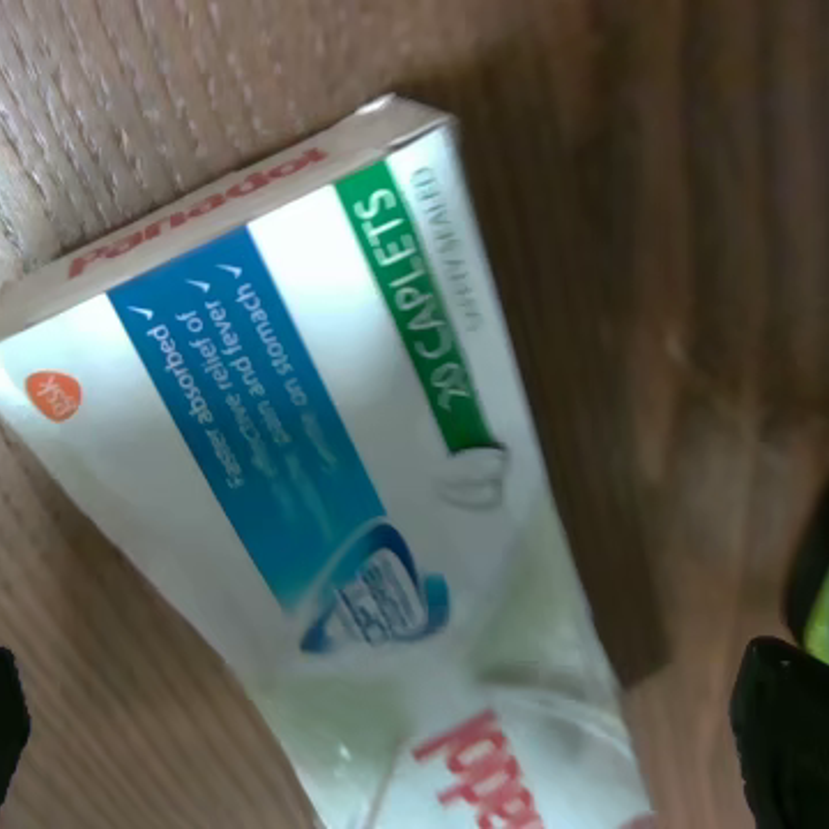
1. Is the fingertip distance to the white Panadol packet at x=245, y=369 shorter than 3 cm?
Nope
